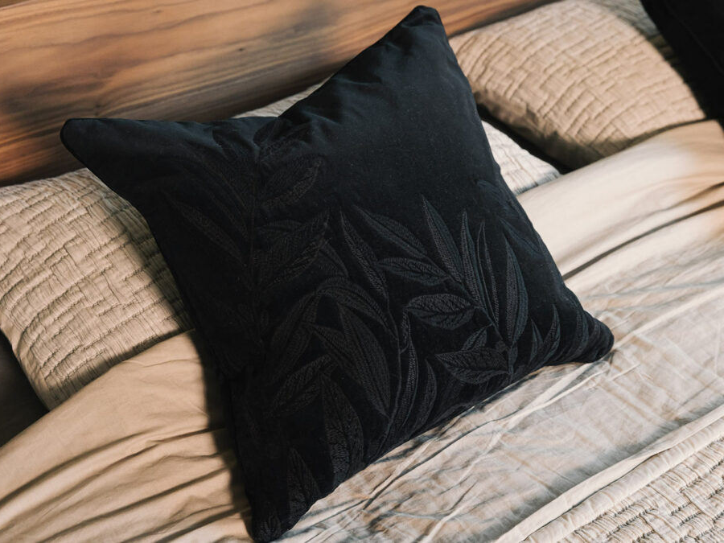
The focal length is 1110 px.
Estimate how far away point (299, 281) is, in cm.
129.0
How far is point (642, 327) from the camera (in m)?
1.538
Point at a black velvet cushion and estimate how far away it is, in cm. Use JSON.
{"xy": [347, 263], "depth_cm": 130.2}
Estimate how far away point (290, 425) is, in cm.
126.3
